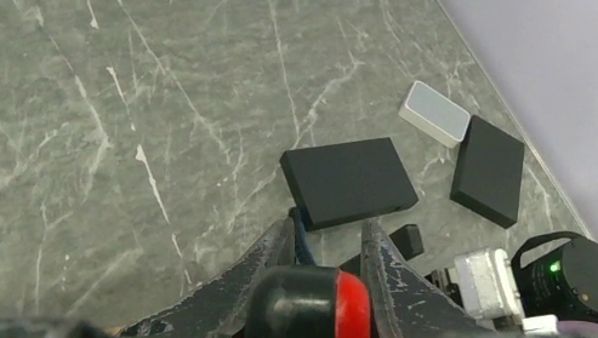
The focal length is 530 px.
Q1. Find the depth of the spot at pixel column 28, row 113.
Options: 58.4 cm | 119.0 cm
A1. 58.4 cm

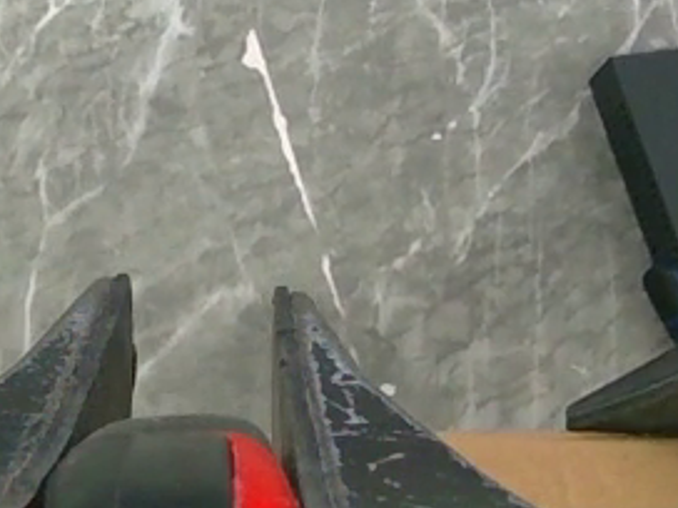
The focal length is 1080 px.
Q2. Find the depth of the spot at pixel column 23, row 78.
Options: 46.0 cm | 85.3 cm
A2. 46.0 cm

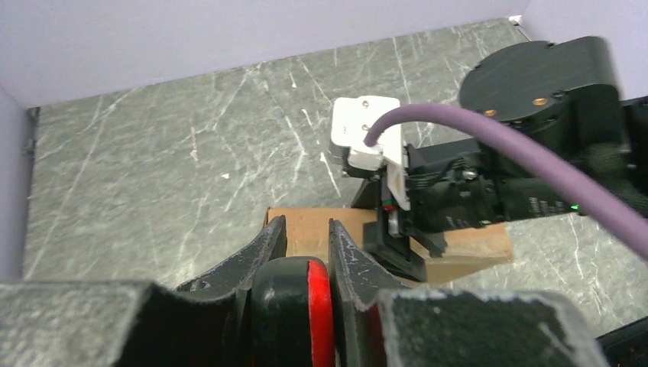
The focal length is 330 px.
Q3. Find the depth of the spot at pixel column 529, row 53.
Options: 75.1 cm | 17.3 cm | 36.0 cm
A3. 17.3 cm

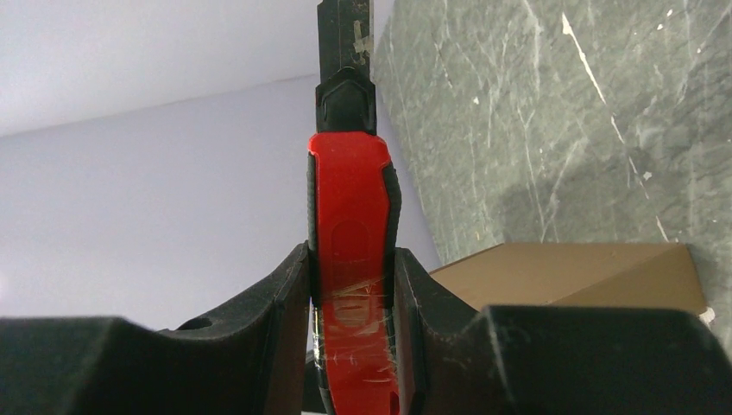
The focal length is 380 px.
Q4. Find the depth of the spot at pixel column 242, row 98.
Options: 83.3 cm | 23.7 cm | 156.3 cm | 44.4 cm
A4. 83.3 cm

